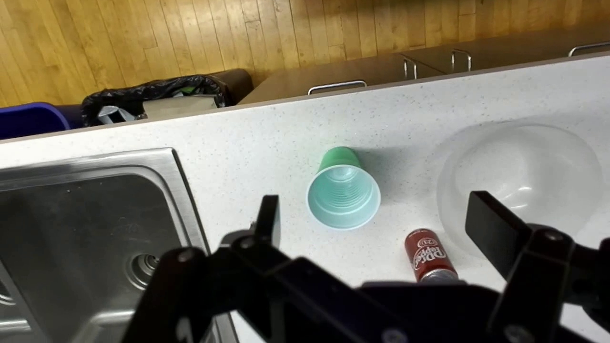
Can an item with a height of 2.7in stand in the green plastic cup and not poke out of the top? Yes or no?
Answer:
yes
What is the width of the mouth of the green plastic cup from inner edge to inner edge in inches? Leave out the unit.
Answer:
3.3
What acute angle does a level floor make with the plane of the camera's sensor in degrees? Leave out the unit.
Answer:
23
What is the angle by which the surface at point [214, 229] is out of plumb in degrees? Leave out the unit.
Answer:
90
